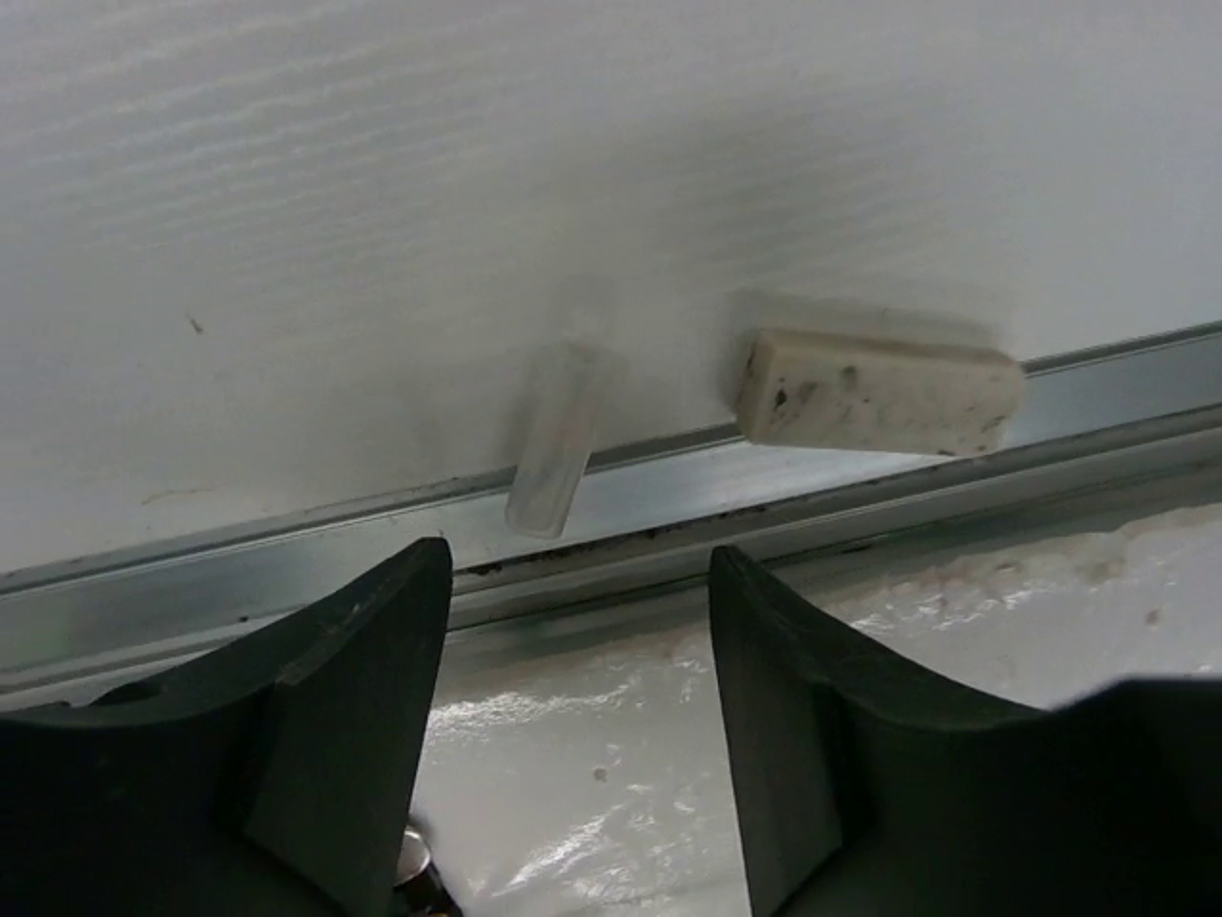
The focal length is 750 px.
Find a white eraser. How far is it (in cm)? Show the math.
Location: (816, 390)
Edge pixels: (743, 384), (1019, 406)
Size in pixels = sqrt((1019 - 743)^2 + (406 - 384)^2) = 277 px
Physical size ≈ 5.5 cm
Distance = focal length * physical size / size in pixels = 750 * 5.5 / 277 = 14.9 cm
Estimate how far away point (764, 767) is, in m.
0.096
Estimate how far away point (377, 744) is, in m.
0.104
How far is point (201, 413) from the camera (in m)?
0.134
